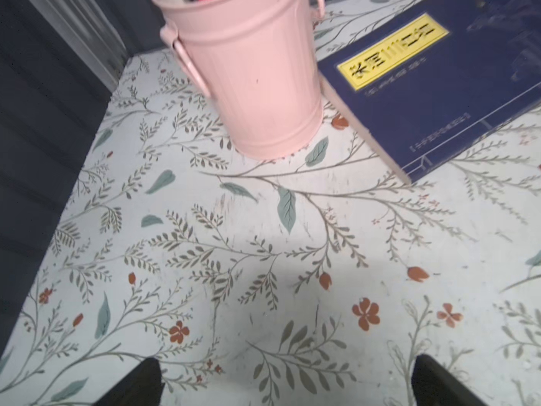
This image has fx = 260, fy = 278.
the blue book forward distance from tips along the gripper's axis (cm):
17.0
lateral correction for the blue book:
right
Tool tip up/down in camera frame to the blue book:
up
